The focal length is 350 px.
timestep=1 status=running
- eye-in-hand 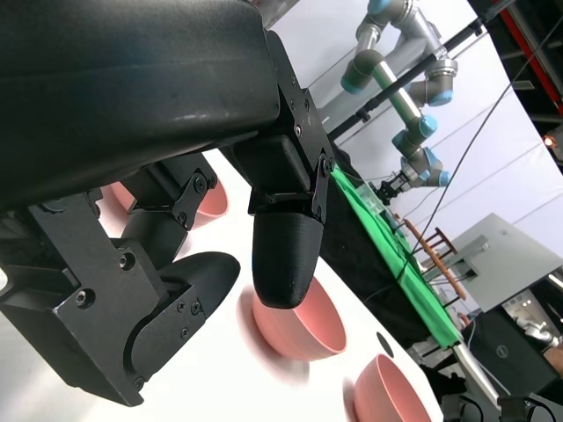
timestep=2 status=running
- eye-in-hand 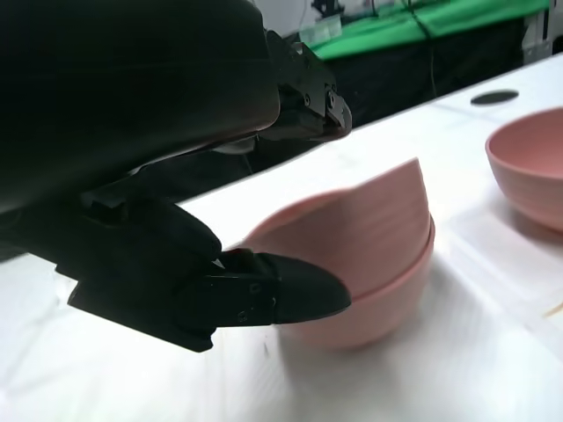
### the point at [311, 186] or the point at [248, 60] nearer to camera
The point at [248, 60].

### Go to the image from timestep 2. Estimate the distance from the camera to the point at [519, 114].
Roughly 423 millimetres.

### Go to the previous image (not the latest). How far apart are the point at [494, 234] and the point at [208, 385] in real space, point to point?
Roughly 1881 millimetres.

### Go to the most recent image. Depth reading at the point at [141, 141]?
Roughly 64 millimetres.

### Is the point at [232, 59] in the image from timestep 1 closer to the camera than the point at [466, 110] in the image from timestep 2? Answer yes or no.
Yes.

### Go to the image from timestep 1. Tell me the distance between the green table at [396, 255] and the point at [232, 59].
Roughly 1076 millimetres.

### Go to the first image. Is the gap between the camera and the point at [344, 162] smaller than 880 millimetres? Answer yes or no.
No.

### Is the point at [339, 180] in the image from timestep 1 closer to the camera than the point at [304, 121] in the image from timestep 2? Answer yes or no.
No.

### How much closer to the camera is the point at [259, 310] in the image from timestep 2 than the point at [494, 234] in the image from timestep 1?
1661 millimetres.

